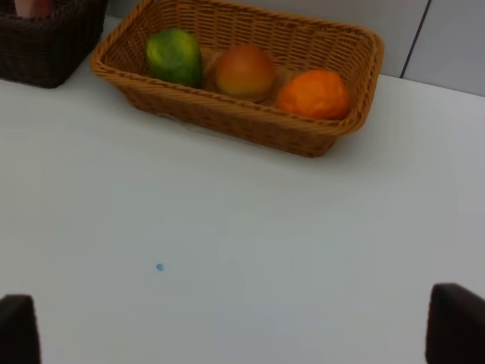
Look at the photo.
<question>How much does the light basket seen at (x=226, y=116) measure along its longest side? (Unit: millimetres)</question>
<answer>282 millimetres</answer>
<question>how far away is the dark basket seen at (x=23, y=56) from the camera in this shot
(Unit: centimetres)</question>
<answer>54.3 centimetres</answer>
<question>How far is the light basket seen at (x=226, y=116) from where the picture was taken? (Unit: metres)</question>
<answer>0.515 metres</answer>
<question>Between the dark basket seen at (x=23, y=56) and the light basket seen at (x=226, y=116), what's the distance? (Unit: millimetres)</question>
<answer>224 millimetres</answer>
